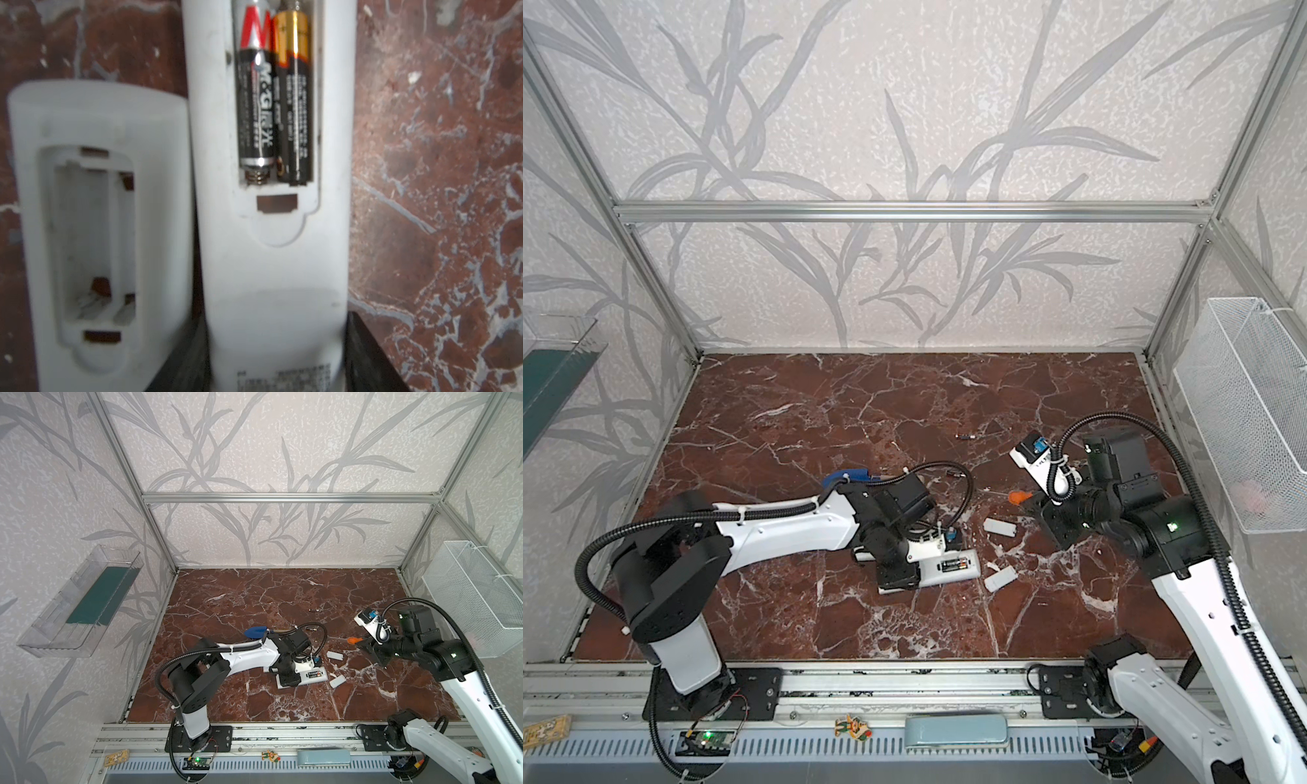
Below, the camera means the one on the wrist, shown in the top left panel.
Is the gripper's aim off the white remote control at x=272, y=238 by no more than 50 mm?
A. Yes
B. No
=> A
